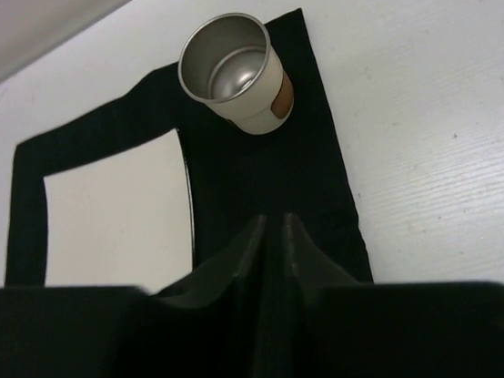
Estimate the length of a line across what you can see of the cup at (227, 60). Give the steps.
True size ≈ 10.0 cm
Opposite edges: (190, 37), (292, 102)
Size in the image = √((292 − 190)² + (102 − 37)²) = 121 px
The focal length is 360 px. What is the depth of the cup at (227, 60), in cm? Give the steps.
Depth = focal length × true size / size in the image = 360 × 10.0 / 121 = 29.8 cm
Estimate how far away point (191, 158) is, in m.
0.36
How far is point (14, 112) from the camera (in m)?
0.54
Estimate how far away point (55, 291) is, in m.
0.03
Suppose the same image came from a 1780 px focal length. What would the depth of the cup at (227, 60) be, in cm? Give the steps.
Depth = focal length × true size / size in the image = 1780 × 10.0 / 121 = 147.1 cm
